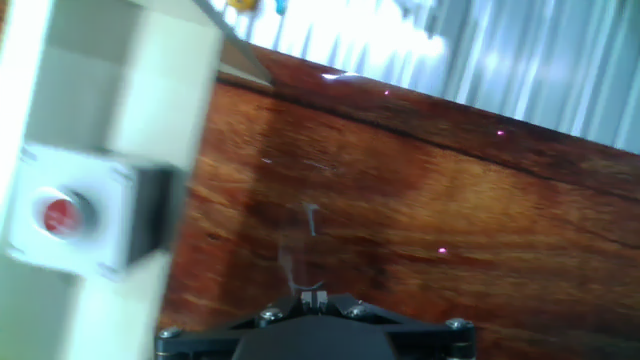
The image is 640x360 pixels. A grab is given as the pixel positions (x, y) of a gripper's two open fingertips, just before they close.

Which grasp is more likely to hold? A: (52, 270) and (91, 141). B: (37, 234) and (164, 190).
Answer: A

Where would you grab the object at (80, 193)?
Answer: [[96, 143], [103, 280]]

